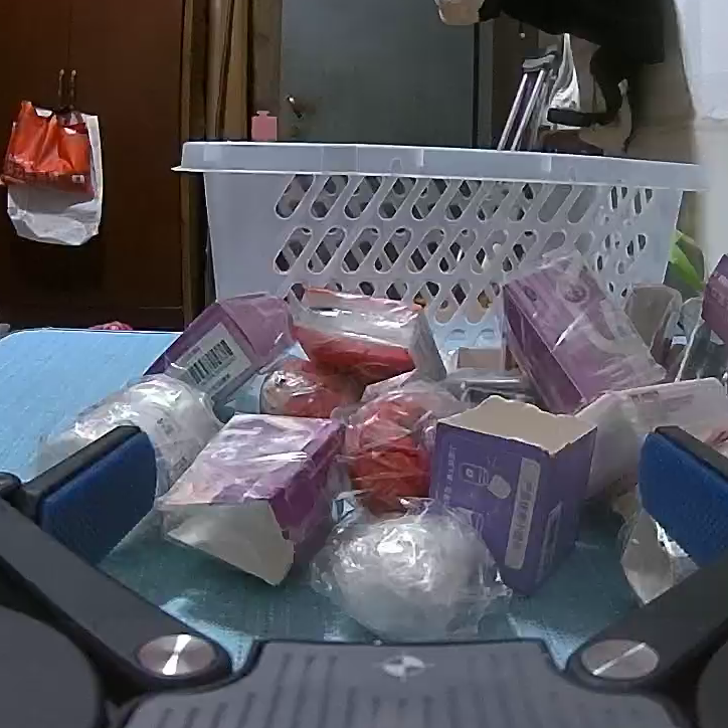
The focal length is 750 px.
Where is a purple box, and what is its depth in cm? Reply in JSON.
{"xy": [510, 464], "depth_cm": 20.5}
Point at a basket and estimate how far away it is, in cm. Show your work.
Location: (432, 227)
Endpoints: (436, 321), (443, 149)
Span in pixels = sqrt((443 - 436)**2 + (321 - 149)**2) = 172 px
Real span ~ 8.9 cm
Distance from the camera = focal length * real span / span in pixels = 750 * 8.9 / 172 = 38.8 cm
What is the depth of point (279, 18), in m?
2.730
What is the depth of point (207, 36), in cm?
267.8
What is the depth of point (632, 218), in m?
0.391
